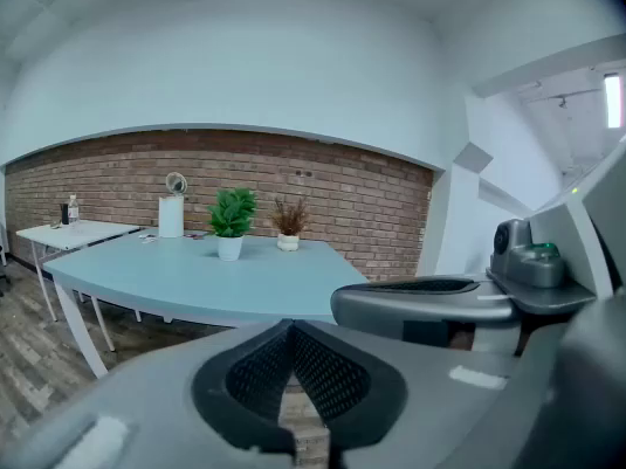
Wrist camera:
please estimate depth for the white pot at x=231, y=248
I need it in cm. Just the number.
62.1

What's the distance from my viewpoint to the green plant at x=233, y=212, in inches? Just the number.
22.9

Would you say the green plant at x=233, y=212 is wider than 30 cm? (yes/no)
no

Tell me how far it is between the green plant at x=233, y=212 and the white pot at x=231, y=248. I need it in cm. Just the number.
13.4

